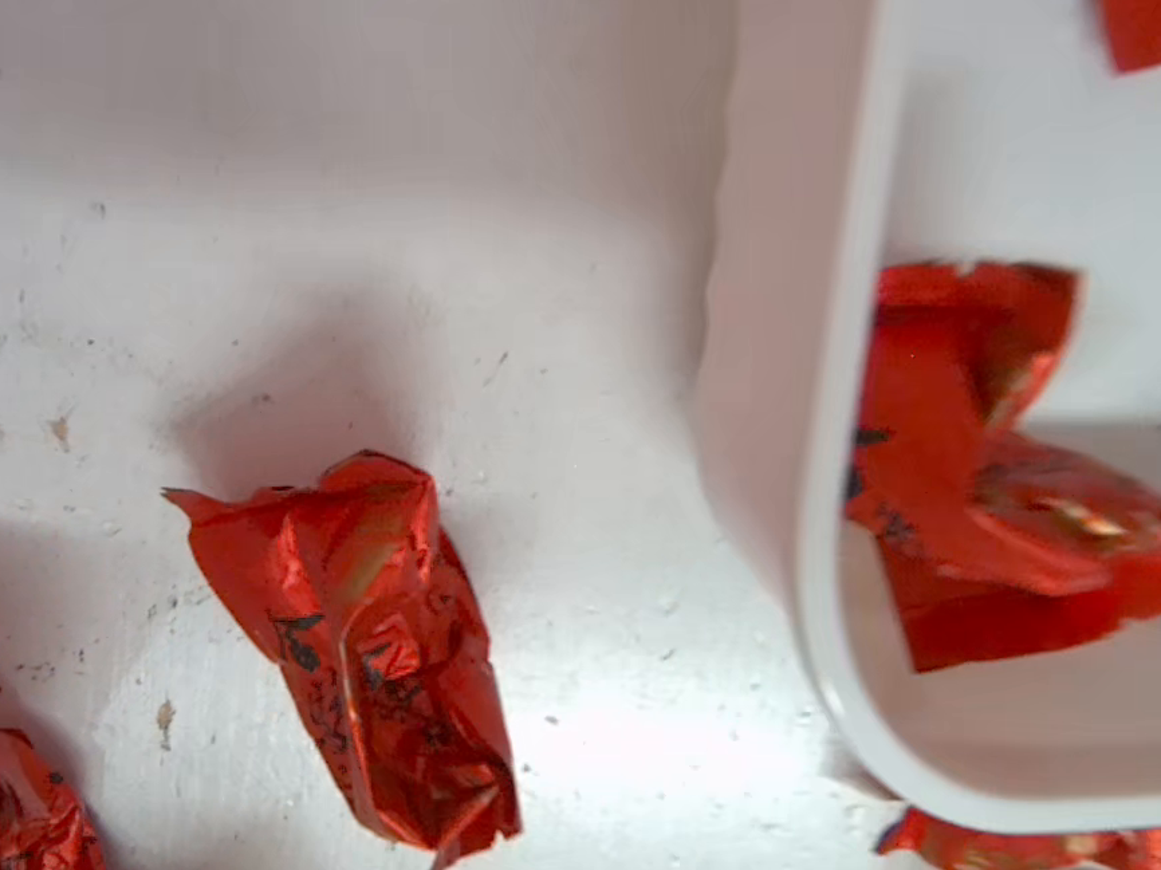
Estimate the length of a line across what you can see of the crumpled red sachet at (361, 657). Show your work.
True span ≈ 3.9 cm
Endpoints: (288, 690), (477, 607)
Span in the image = √((477 − 288)² + (690 − 607)²) = 206 px
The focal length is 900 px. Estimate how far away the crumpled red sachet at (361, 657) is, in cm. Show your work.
Depth = focal length × true span / span in the image = 900 × 3.9 / 206 = 17.0 cm
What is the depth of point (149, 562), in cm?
18.7
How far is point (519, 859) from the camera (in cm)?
21.3
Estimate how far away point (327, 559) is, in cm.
15.6
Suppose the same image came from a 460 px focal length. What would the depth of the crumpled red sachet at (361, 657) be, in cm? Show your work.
Depth = focal length × true span / span in the image = 460 × 3.9 / 206 = 8.7 cm
